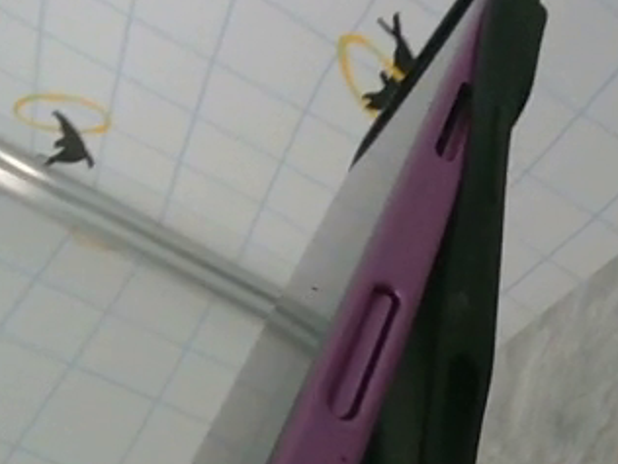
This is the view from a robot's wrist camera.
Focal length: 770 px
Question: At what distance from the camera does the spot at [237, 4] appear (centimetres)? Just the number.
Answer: 61.6

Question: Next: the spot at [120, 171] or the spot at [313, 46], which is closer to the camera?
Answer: spot at [313, 46]

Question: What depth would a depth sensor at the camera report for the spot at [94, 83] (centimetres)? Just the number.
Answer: 73.7

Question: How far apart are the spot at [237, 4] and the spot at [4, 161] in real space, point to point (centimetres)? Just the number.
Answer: 35.5

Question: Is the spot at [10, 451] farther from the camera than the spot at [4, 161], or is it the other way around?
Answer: spot at [4, 161]

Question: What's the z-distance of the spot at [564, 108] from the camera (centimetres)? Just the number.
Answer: 56.2

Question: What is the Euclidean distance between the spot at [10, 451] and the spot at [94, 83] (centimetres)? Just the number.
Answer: 33.9

